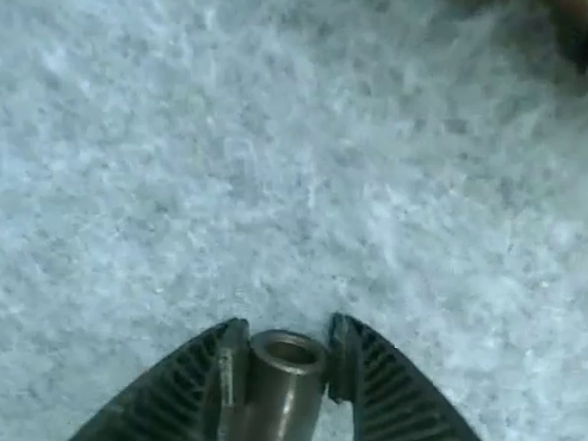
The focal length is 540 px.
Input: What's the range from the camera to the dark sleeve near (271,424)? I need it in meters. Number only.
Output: 0.110
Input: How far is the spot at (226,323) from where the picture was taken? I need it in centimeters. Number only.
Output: 11.8
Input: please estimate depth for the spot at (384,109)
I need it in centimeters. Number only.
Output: 11.2
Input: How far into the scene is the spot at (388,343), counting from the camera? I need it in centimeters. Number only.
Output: 10.9
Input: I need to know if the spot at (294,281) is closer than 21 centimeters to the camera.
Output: yes
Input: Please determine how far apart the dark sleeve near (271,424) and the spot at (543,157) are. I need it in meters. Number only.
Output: 0.079
